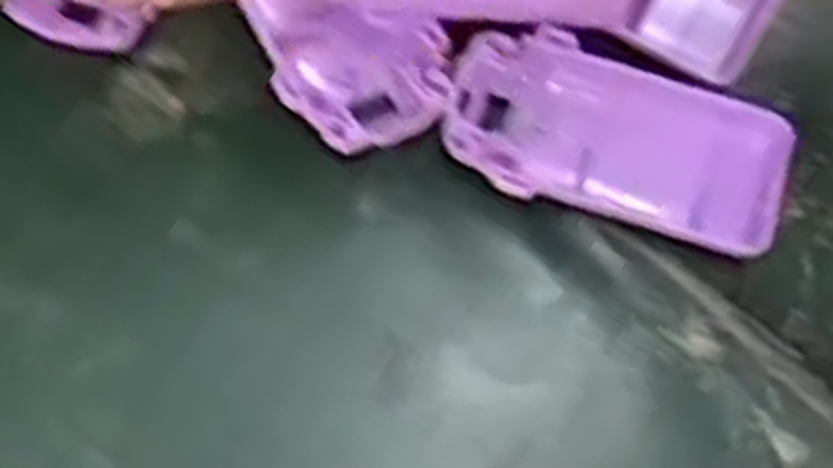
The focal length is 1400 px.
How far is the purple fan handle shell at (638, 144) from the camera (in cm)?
39.7
